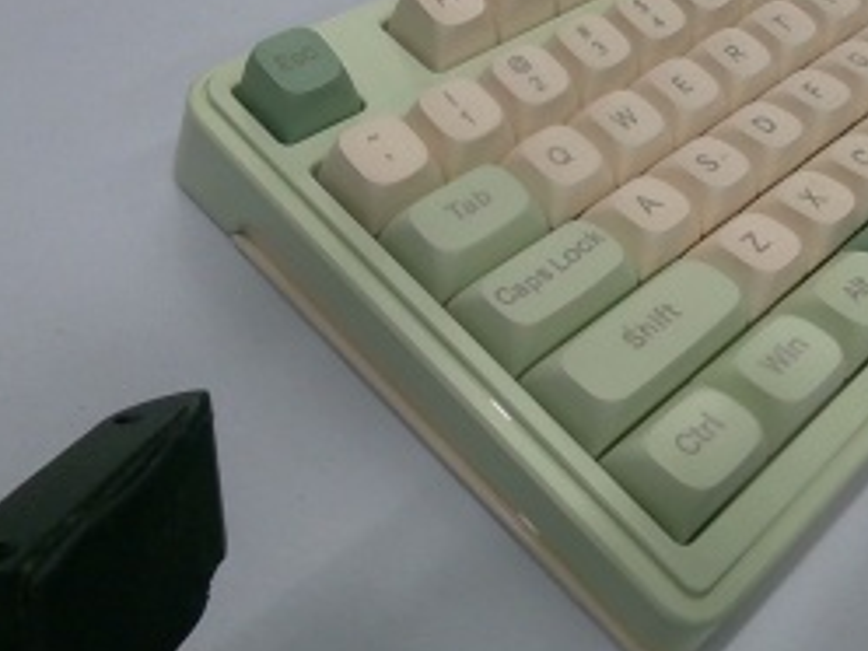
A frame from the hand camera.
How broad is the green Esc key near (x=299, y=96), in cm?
2.0 cm
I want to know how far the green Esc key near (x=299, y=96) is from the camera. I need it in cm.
14.3 cm
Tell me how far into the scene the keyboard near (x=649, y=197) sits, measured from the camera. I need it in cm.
14.4 cm
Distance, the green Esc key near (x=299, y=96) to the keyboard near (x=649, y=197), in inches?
2.7 in
